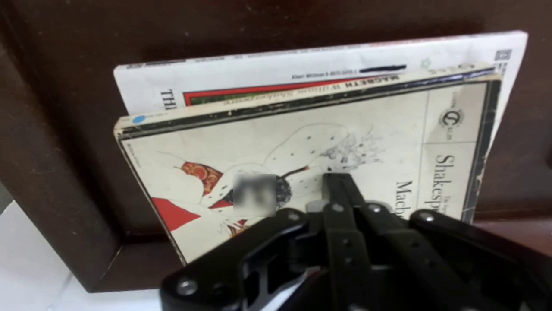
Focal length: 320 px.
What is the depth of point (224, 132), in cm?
14.9
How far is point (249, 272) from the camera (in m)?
0.097
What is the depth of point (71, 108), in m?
0.185
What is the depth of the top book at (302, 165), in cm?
16.0
